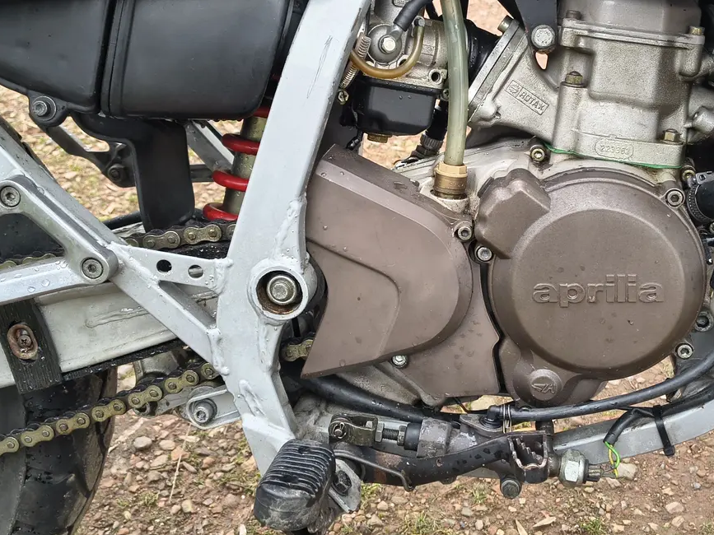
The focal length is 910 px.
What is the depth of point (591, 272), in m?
0.611
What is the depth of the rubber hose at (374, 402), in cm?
69.9
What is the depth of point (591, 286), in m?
0.611
